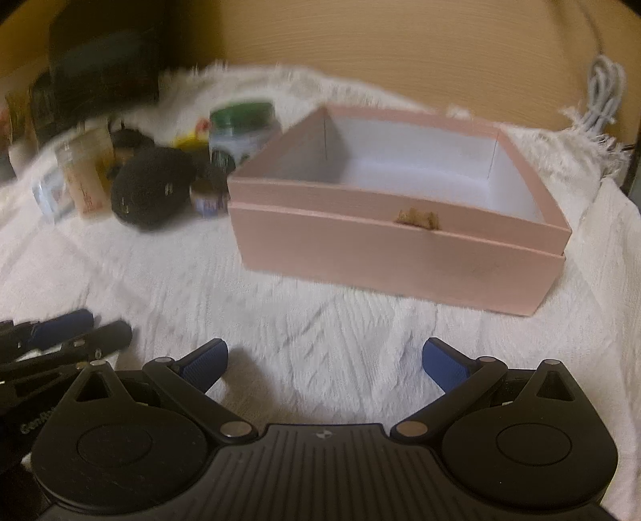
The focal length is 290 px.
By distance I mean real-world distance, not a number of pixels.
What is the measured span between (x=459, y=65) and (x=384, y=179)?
0.568 feet

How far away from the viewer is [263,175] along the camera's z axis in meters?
0.197

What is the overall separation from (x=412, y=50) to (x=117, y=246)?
1.269ft

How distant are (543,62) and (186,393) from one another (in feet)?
1.315

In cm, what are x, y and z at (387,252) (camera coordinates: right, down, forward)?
(3.1, -1.1, 15.9)

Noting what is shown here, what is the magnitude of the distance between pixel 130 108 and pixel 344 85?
0.381 m

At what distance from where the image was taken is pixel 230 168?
0.255m

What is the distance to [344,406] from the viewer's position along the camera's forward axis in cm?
13.3

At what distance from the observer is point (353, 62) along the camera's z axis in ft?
1.028

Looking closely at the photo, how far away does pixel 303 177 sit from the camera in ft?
0.831

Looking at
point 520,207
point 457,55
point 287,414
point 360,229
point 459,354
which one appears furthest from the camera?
point 457,55

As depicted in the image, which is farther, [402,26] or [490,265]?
[402,26]

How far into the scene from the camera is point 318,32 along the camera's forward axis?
0.303 metres

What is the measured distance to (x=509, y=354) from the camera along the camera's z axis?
0.479 feet

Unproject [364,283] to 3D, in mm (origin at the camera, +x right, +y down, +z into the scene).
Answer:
(22, 6, 182)

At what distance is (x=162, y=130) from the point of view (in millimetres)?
404

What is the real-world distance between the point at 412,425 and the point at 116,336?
16.9cm

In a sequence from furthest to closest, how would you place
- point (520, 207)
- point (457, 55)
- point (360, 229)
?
point (457, 55) > point (520, 207) > point (360, 229)

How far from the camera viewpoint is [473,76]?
255 mm

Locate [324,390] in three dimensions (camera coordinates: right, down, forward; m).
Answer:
(-0.002, 0.058, 0.139)

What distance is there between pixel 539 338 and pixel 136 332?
0.258 m

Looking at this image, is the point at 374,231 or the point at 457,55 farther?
the point at 457,55

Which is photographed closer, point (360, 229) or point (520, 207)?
point (360, 229)
